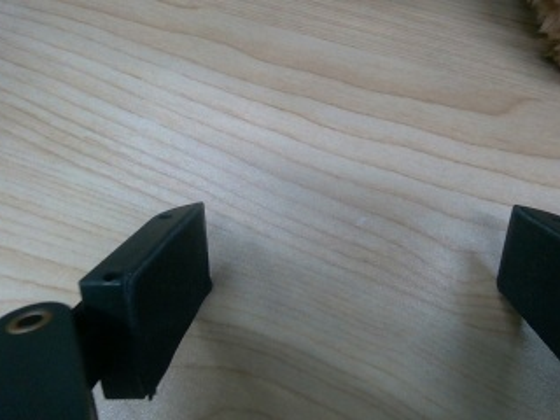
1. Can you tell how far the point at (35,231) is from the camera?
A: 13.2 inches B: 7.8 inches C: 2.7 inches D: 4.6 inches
D: 4.6 inches
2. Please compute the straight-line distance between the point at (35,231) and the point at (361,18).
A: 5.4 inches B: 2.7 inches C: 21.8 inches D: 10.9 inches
A: 5.4 inches
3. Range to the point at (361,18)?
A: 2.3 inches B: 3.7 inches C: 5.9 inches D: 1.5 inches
C: 5.9 inches
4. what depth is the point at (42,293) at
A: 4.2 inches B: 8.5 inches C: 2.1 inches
A: 4.2 inches
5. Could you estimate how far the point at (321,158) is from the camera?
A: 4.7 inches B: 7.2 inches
A: 4.7 inches
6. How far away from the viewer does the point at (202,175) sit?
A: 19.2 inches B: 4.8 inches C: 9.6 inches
B: 4.8 inches
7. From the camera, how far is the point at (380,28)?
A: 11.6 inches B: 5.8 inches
B: 5.8 inches
